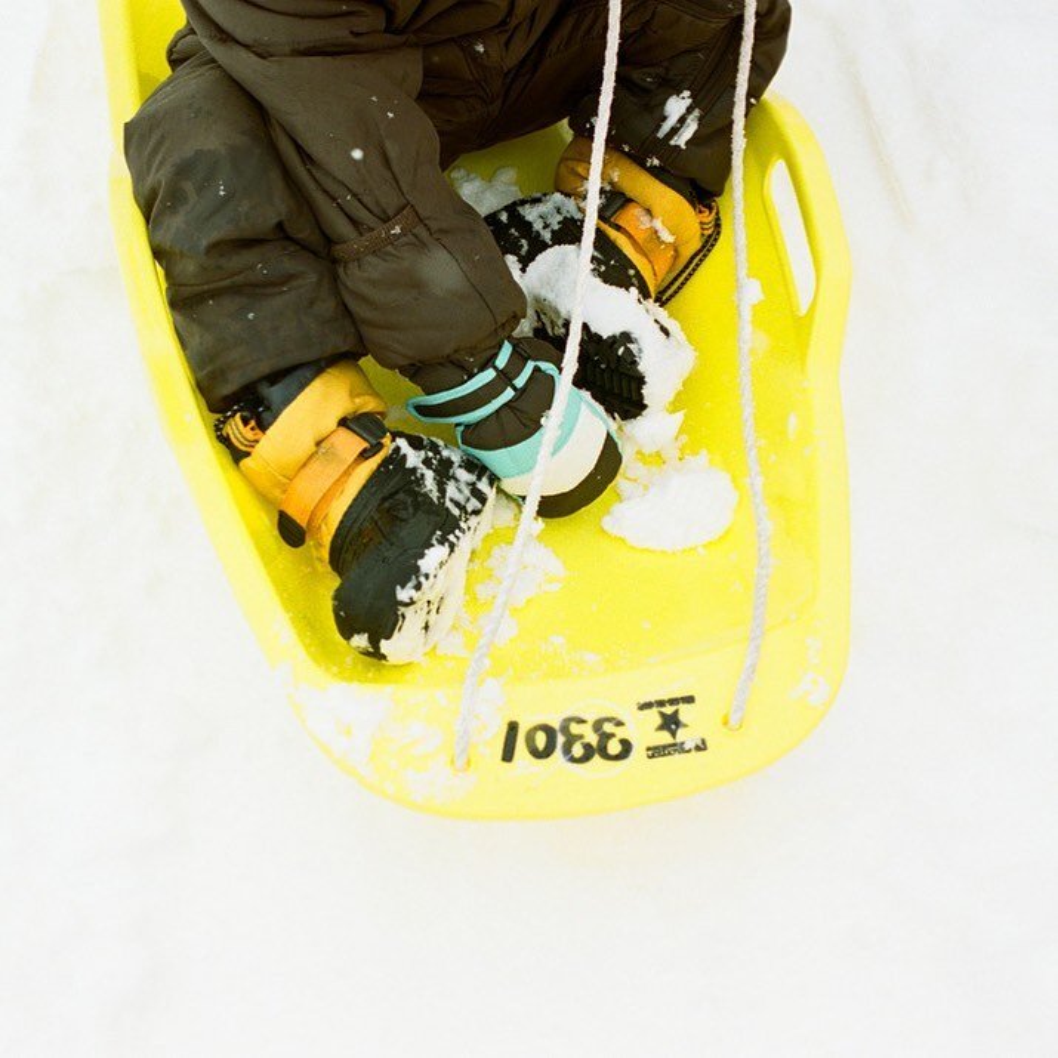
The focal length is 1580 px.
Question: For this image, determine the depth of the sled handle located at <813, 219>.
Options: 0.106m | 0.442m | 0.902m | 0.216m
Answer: 0.902m

